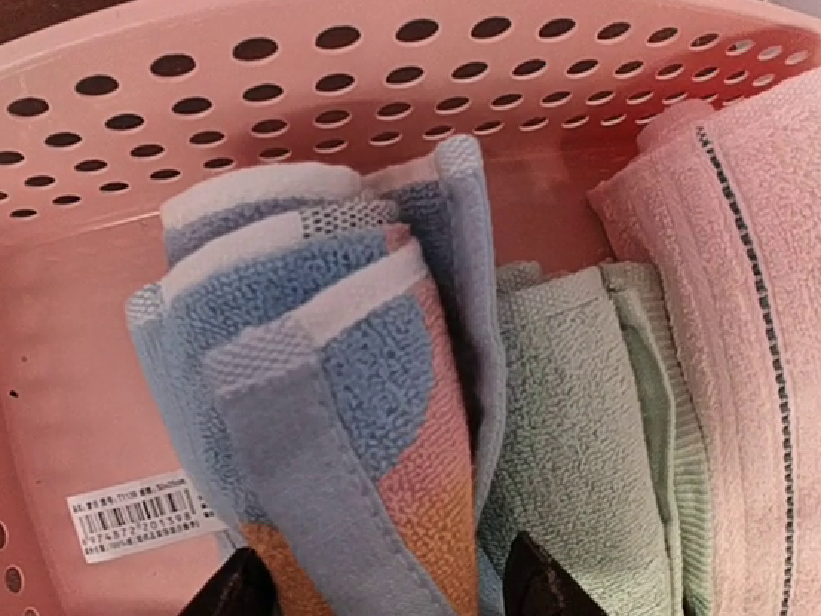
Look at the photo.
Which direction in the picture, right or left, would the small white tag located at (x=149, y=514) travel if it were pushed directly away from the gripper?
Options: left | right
left
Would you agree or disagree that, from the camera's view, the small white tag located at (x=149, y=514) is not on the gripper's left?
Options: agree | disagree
disagree
